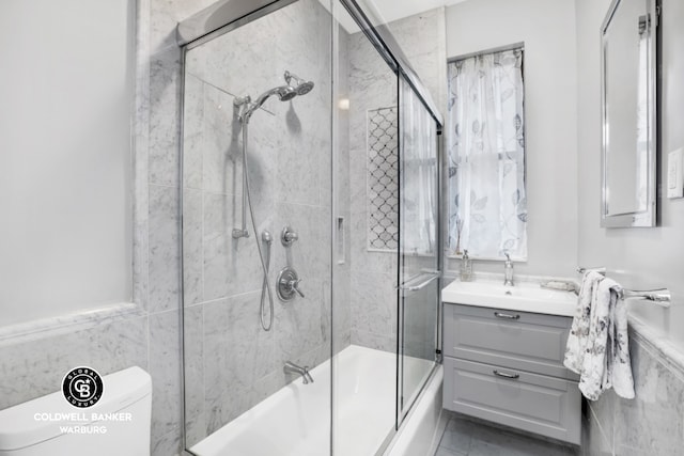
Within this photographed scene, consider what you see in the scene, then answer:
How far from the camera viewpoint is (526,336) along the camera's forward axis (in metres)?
1.70

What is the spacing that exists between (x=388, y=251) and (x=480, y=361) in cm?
83

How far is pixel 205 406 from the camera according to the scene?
1240mm

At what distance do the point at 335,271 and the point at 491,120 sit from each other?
5.80 ft

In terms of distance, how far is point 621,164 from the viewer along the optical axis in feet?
4.16

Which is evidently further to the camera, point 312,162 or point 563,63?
point 563,63

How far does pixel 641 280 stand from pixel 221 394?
1604mm

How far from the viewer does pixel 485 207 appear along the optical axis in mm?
2232

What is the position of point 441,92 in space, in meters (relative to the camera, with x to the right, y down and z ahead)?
(0.76, -1.03, 2.38)

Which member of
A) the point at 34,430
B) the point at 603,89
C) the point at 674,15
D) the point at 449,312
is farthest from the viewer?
the point at 449,312

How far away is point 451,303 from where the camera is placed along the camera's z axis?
6.15ft

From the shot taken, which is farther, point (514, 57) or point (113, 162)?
point (514, 57)

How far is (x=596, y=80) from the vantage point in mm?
1624

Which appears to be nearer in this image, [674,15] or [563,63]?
[674,15]

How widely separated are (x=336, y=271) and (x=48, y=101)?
1001mm

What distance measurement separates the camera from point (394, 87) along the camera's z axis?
1.61m

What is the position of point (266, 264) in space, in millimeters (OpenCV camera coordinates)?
(-312, 151, 1297)

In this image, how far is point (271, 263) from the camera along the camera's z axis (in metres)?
1.30

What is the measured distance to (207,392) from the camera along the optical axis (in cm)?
124

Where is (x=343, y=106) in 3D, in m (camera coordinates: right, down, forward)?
(0.01, -0.51, 1.32)

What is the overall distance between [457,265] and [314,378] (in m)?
1.48

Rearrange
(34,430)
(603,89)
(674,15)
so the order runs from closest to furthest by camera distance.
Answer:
(34,430)
(674,15)
(603,89)

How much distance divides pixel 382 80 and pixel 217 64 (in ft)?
2.76
